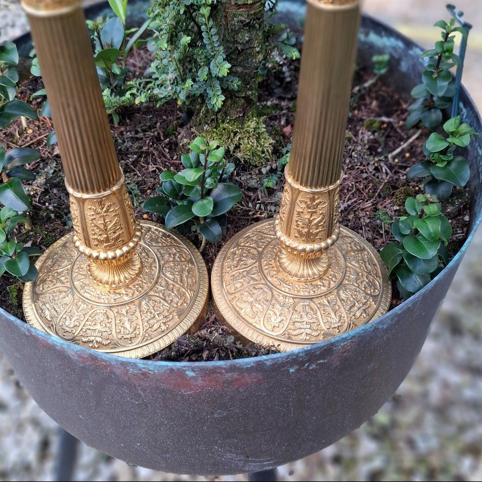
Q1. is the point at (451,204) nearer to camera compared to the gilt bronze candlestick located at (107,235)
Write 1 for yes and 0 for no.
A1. 0

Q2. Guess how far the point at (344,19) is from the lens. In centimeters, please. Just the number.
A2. 51.0

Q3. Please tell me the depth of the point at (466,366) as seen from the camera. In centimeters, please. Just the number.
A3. 95.9

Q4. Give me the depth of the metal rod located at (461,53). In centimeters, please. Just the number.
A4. 68.6

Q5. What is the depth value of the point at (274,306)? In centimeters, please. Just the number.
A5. 60.9

